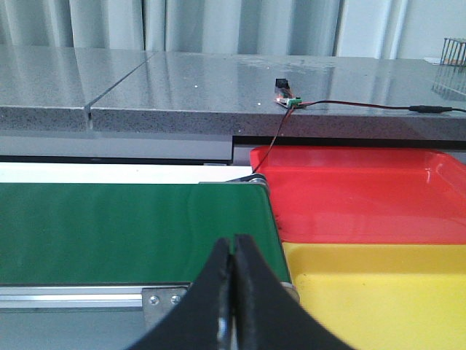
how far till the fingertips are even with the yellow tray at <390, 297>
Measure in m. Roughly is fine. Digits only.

0.18

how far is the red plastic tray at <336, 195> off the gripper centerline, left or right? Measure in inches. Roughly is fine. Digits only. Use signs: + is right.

6

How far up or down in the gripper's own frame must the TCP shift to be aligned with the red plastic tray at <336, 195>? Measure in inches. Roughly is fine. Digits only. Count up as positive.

-6

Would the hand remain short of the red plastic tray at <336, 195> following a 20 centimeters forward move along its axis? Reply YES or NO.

YES

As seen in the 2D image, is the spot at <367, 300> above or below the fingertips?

below

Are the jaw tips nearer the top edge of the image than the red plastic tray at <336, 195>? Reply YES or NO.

NO

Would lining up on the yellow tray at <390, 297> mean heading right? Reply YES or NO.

YES

